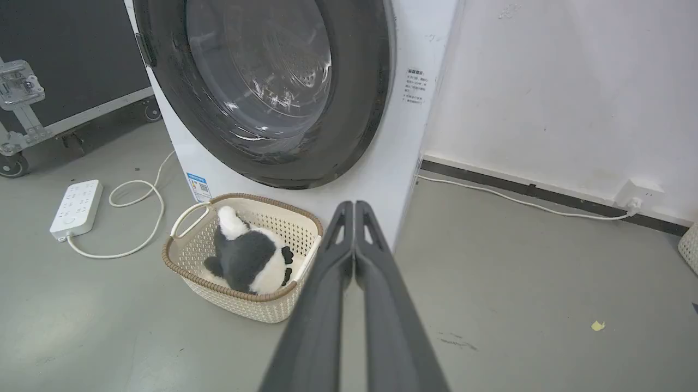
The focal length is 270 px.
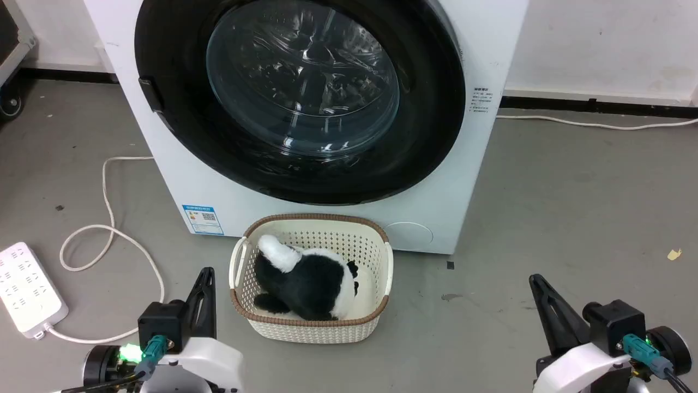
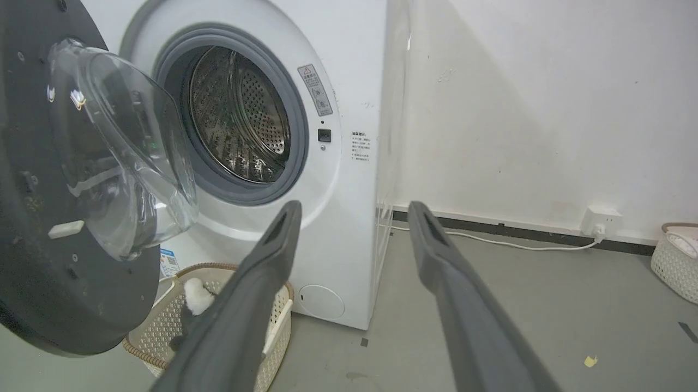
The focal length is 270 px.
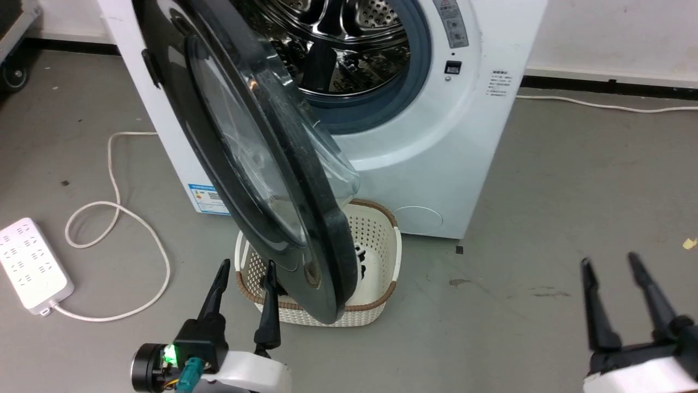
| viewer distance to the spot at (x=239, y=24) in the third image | 16.4 inches. |
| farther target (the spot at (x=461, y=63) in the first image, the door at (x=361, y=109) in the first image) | The spot at (x=461, y=63) in the first image. |
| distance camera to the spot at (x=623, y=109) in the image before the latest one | 28.4 inches. |
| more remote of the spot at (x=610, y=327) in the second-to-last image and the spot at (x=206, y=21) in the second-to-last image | The spot at (x=610, y=327) in the second-to-last image. |
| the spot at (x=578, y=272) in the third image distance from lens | 31.9 inches. |
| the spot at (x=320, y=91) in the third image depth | 16.7 inches. |
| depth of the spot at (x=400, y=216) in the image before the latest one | 41.5 inches. |
